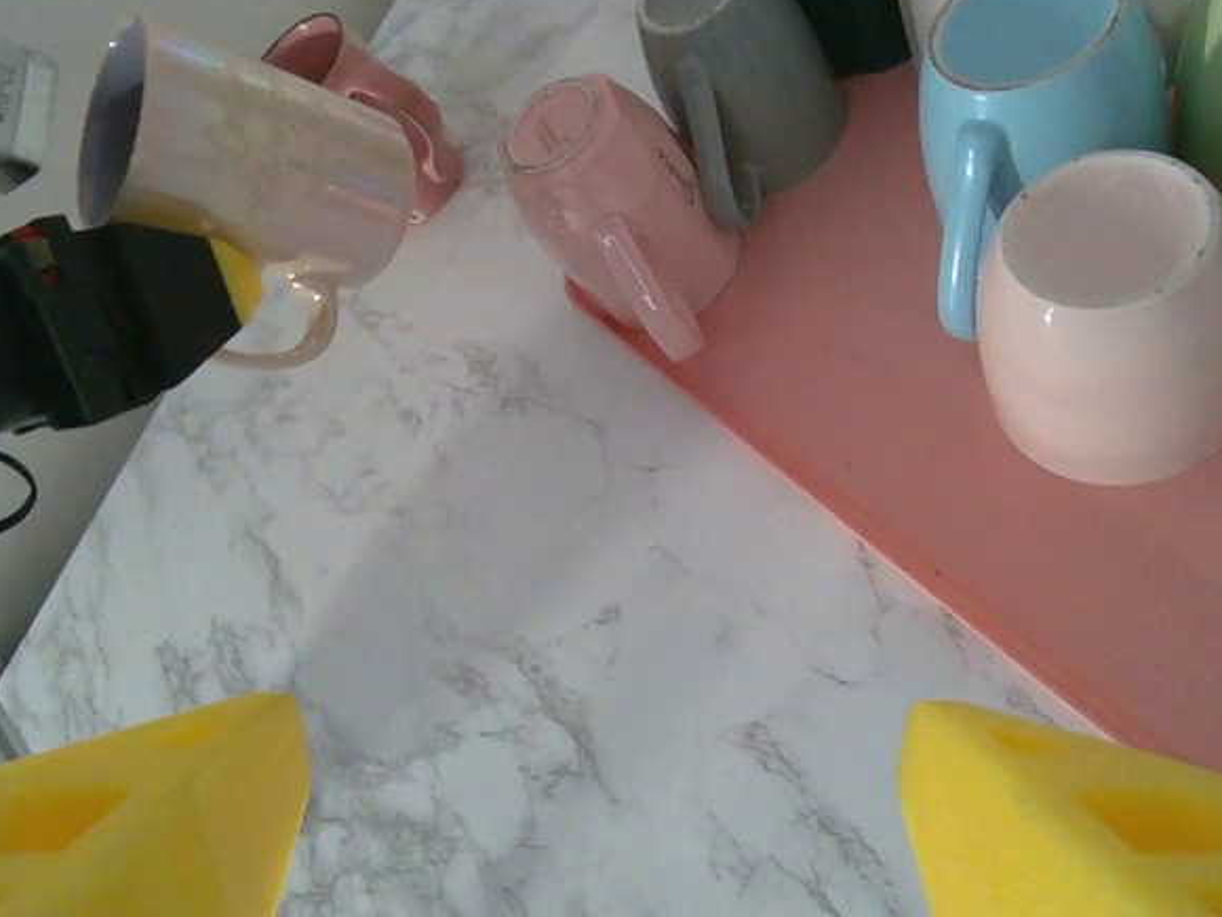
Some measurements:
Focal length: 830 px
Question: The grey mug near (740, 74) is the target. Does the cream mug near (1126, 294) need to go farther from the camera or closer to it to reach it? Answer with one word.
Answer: Farther

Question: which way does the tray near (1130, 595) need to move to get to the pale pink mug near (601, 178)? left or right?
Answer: Left

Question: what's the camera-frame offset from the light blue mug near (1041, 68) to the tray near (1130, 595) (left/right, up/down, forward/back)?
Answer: Right: 4.3 cm, down: 16.7 cm, forward: 2.4 cm

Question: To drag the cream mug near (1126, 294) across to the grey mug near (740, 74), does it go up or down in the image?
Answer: Up

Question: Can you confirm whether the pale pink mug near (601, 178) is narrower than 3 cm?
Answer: No

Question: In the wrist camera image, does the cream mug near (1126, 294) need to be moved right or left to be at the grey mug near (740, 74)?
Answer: Left

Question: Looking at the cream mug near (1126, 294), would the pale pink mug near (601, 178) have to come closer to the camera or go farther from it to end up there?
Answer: Closer

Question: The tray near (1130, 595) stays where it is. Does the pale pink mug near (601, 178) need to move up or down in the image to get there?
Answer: Down

